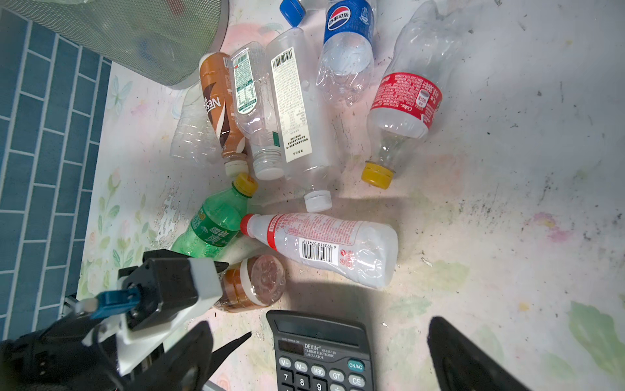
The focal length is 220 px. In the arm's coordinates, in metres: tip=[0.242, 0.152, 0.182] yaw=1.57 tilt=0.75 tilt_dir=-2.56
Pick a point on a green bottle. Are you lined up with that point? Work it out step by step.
Green bottle: pixel (209, 230)
Going straight down, the gripper lands at: (374, 283)
Offset right in the image ≈ -0.213 m
Offset up in the image ≈ 0.047 m
Image right, in the arm's axes = (cos(yaw), sin(yaw)) = (cos(1.57), sin(1.57)) = (0.001, 1.000)
Image up, in the arm's axes = (-sin(yaw), cos(yaw)) = (-1.000, 0.001)
Move = offset right × image right + offset up × image up = -0.213 × (0.001, 1.000) + 0.047 × (-1.000, 0.001) = (-0.047, -0.213) m
New position = tip + move = (0.242, 0.152) + (-0.047, -0.213) = (0.195, -0.061) m
Length of the move = √((-0.047)² + (-0.213)²) = 0.218 m
Lined up (within 0.02 m)? 0.218 ≥ 0.02, so no
